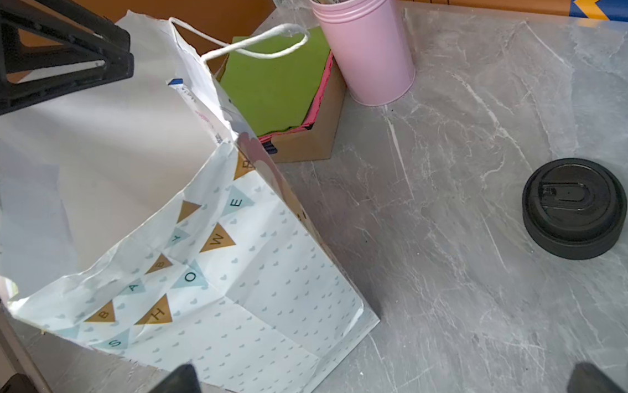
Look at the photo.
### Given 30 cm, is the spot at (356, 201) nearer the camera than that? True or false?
False

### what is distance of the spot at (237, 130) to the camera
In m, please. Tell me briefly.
The spot at (237, 130) is at a depth of 0.189 m.

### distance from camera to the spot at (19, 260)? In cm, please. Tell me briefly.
The range from the camera to the spot at (19, 260) is 22.4 cm.

